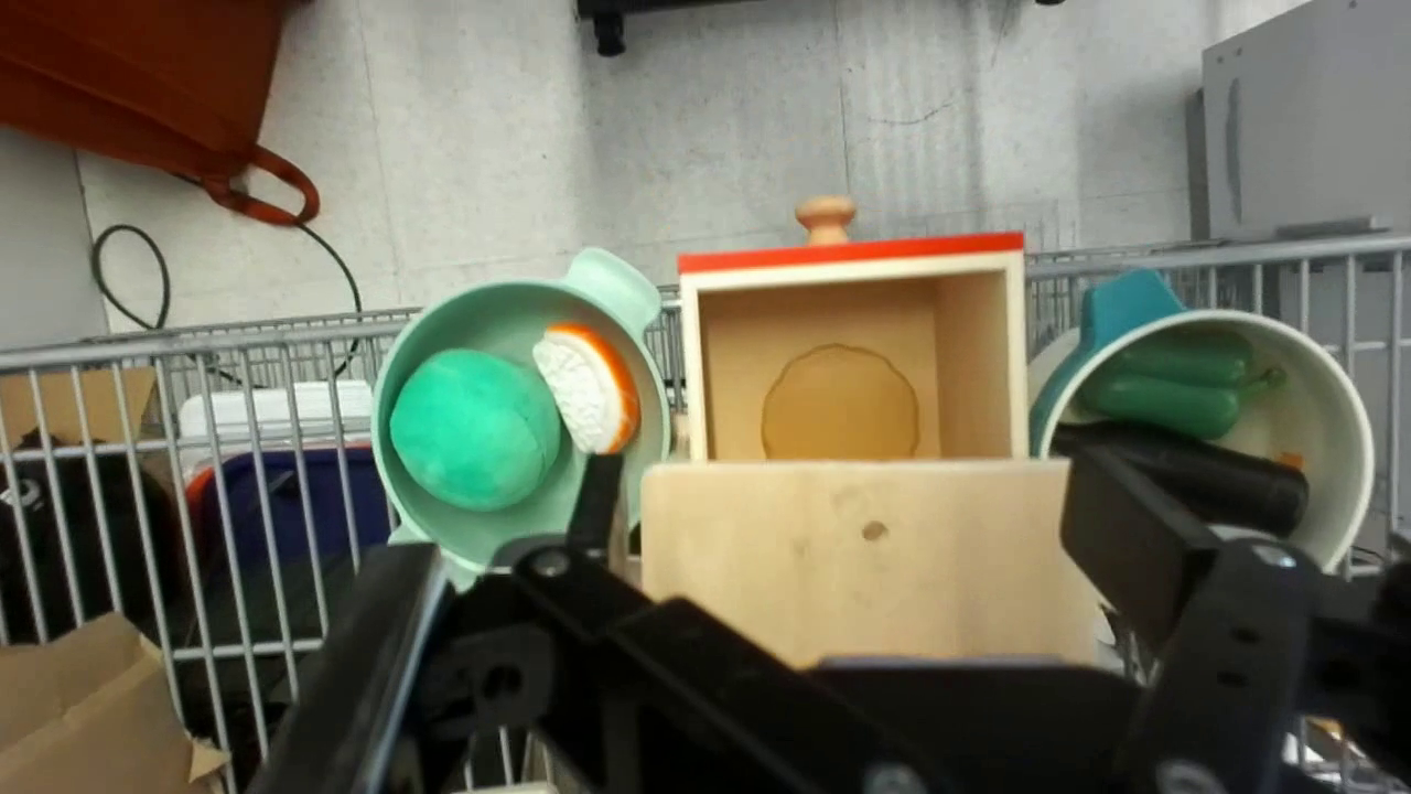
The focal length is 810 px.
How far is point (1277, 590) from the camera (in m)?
0.106
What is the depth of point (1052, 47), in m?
1.006
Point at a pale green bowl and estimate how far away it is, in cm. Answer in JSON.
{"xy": [492, 321], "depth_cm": 33.4}
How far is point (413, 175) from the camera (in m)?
1.046
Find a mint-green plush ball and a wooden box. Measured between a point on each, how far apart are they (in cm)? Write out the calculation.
Mint-green plush ball: at (472, 411), depth ≈ 30.3 cm
Wooden box: at (854, 338), depth ≈ 34.4 cm
Gap across the image ≈ 15.4 cm
Depth gap = 34.4 - 30.3 = 4.1 cm
Straight-line distance = √(gap across the image² + depth gap²) = √(15.4² + 4.1²) = 15.9 cm
